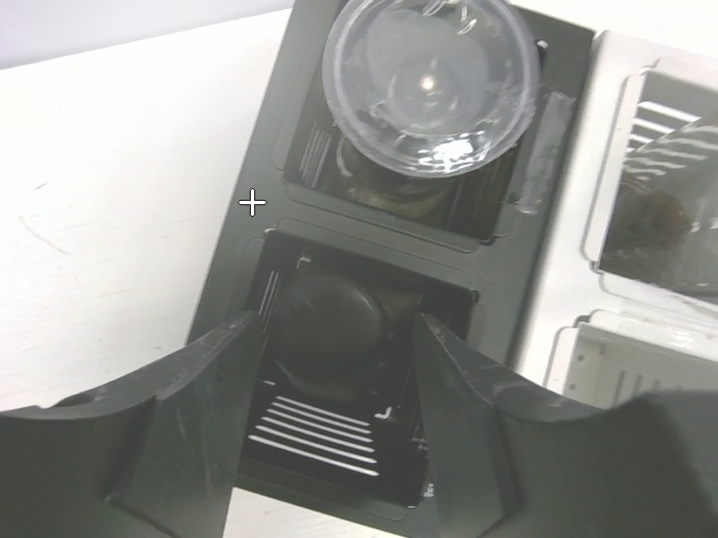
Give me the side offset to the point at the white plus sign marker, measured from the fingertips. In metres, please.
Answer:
Left 0.028 m
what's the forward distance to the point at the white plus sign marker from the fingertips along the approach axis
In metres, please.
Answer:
0.032 m
